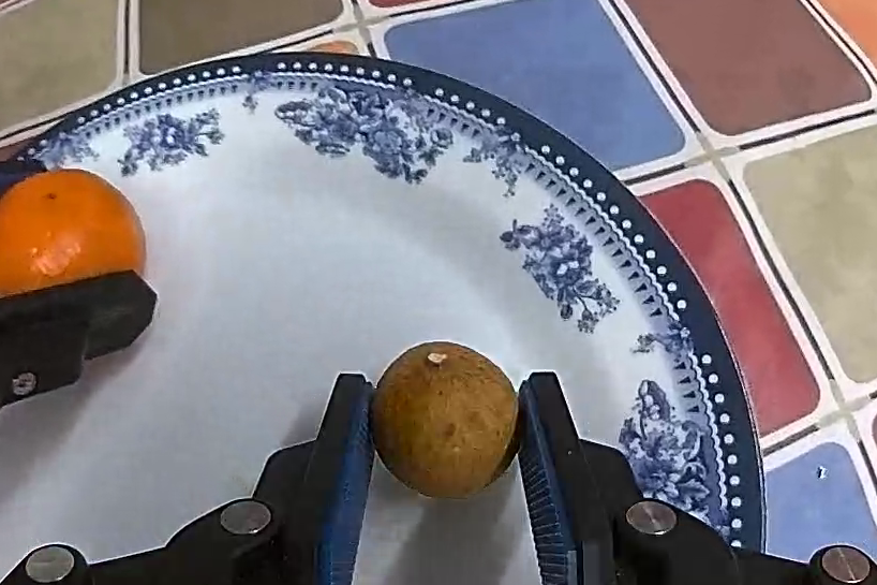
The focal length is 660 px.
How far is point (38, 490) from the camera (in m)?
0.123
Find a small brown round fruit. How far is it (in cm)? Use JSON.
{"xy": [444, 413], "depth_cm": 10.0}
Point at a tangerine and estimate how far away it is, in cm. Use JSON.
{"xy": [62, 224], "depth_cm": 12.4}
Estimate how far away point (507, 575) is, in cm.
11.5
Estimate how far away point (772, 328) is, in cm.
14.3
